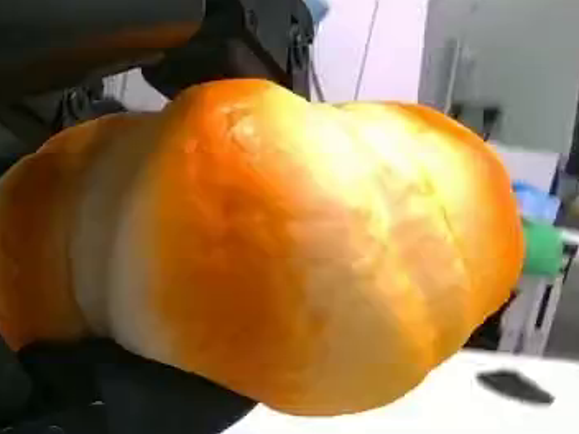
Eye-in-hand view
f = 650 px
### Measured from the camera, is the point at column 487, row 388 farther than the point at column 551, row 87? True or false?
false

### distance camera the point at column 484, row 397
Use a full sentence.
The distance between the lens and the point at column 484, row 397 is 0.50 metres.

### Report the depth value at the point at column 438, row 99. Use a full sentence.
From the lens, the point at column 438, row 99 is about 1.51 metres away.

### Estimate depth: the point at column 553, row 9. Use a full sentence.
From where the picture was taken, the point at column 553, row 9 is about 1.22 metres away.

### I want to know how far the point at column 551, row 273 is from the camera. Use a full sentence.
In camera coordinates, the point at column 551, row 273 has a depth of 0.85 metres.

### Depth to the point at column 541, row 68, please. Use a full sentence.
The camera sees the point at column 541, row 68 at a depth of 1.24 metres.

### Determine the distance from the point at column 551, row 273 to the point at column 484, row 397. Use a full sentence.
The distance of the point at column 551, row 273 from the point at column 484, row 397 is about 0.40 metres.

